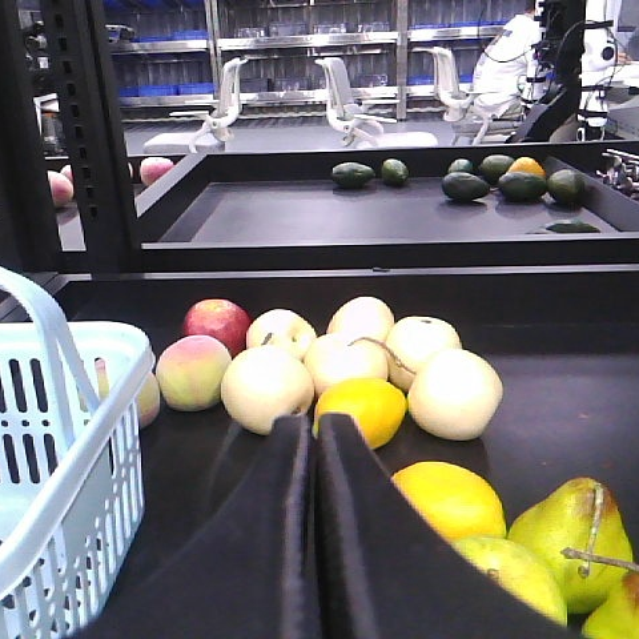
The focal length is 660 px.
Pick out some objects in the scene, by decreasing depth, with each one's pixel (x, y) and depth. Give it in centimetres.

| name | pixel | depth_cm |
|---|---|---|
| green avocado | [394, 172] | 147.5 |
| green avocado | [459, 164] | 146.7 |
| green avocado | [345, 175] | 146.4 |
| green avocado | [491, 168] | 143.8 |
| orange fruit | [527, 164] | 136.0 |
| green avocado | [459, 187] | 132.0 |
| green avocado | [515, 187] | 131.5 |
| green avocado | [566, 187] | 126.2 |
| red apple | [224, 320] | 72.2 |
| yellow lemon | [377, 406] | 56.7 |
| yellow lemon | [455, 501] | 43.8 |
| green pear | [581, 513] | 39.5 |

